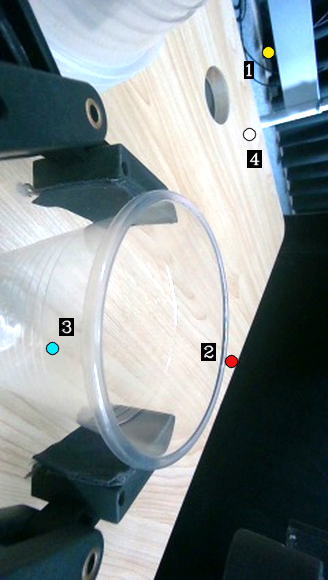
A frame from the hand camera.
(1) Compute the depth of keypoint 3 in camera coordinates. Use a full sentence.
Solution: The estimated depth of keypoint 3 from the camera is 3in.
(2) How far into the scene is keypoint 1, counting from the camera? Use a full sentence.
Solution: In this image, the depth of keypoint 1 is roughly 66in.
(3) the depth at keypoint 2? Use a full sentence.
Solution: The camera depth at keypoint 2 is 14in.
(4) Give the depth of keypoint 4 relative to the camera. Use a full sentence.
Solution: Keypoint 4 appears at a camera distance of 14in.
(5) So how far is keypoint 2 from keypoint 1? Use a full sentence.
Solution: The real-world distance between keypoint 2 and keypoint 1 is approximately 79in.
